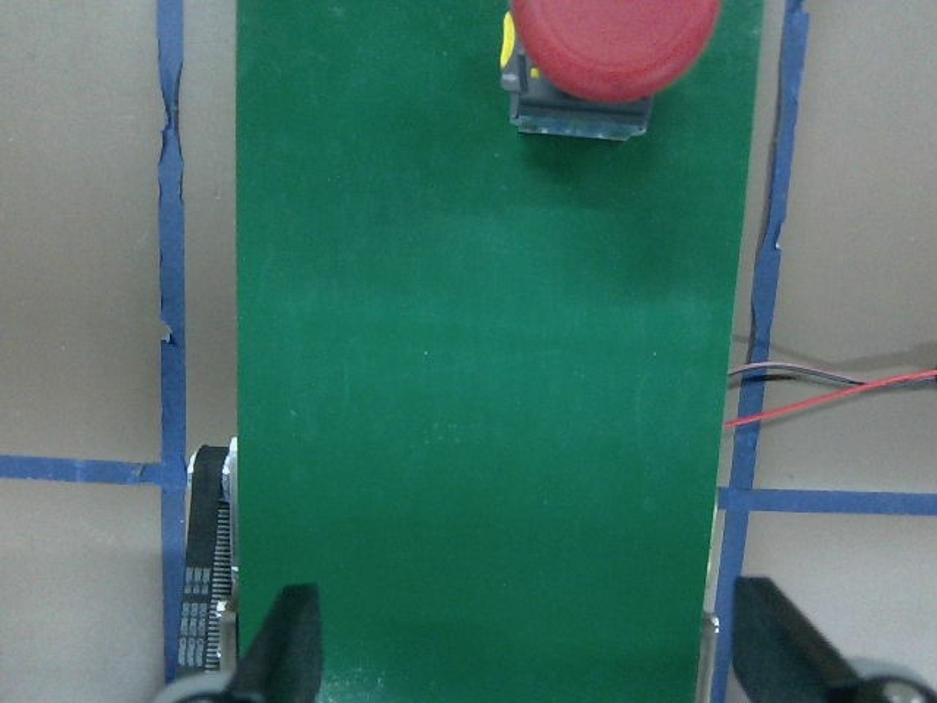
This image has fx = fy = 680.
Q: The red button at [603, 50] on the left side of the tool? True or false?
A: False
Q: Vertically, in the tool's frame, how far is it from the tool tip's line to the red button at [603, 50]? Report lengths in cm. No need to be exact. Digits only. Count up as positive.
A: 12
